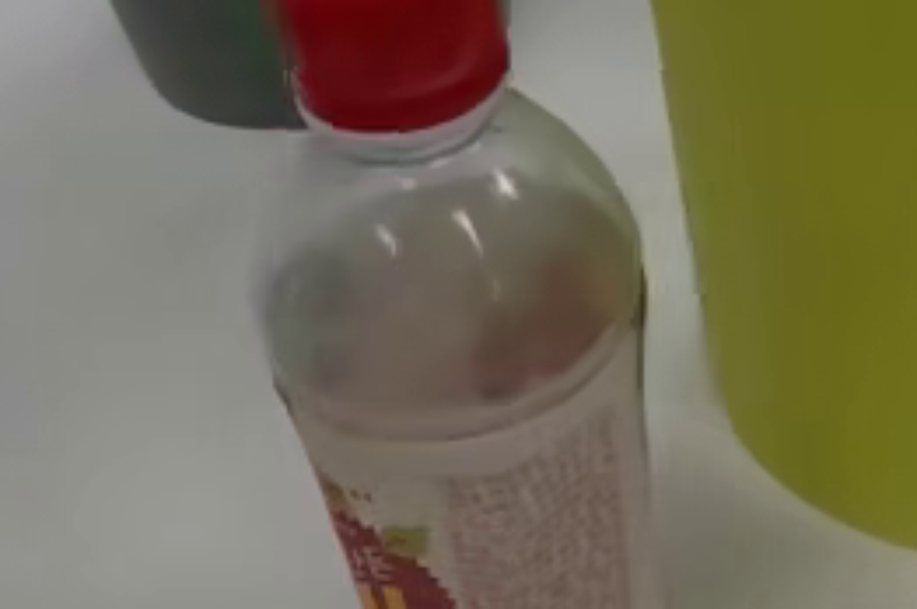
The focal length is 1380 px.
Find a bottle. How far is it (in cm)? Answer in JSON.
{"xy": [453, 316], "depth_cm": 20.9}
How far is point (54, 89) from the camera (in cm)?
57.4
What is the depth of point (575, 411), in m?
0.224
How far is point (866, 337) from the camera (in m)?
0.303
